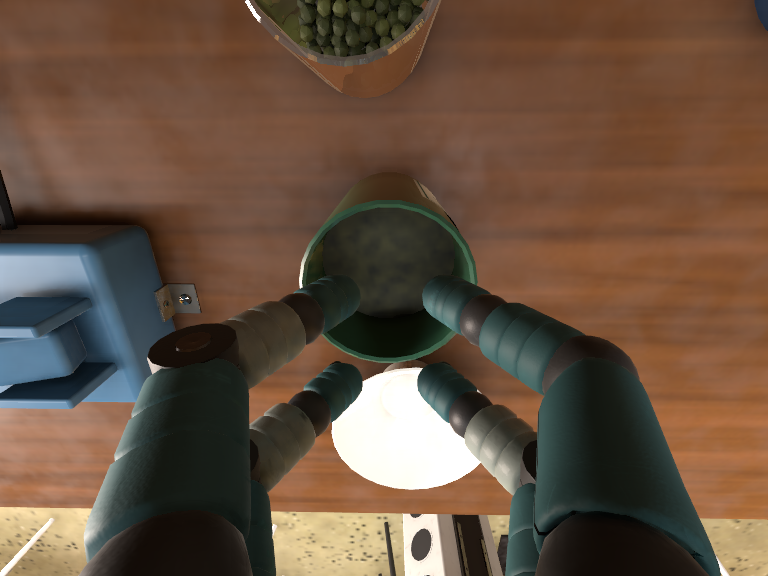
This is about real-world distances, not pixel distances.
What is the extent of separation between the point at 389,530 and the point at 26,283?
2172mm

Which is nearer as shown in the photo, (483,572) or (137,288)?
(137,288)

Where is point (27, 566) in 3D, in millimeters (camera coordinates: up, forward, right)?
(-1728, 2099, -2212)

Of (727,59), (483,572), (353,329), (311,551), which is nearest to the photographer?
(353,329)

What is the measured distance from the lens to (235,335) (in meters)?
0.077

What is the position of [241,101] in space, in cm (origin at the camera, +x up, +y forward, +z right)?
(12.6, 22.9, -9.6)

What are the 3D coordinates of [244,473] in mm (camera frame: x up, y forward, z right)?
(-29, 52, -22)

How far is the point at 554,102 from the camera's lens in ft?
0.742

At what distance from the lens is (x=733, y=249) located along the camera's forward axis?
265 millimetres

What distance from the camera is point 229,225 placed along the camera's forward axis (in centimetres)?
26.4

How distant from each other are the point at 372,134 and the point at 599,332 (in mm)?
253

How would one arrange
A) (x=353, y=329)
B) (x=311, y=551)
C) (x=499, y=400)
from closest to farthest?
(x=353, y=329) → (x=499, y=400) → (x=311, y=551)

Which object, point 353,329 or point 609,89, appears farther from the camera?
point 609,89

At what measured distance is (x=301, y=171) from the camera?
0.247 metres

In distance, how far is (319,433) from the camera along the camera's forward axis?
0.112m

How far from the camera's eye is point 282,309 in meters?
0.090

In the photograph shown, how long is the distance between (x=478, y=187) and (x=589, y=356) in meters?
0.201

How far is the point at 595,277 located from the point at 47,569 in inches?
134.23

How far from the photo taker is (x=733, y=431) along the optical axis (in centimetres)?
34.1

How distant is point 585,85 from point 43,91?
362mm

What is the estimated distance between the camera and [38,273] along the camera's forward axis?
218 mm

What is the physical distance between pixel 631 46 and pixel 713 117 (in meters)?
0.078
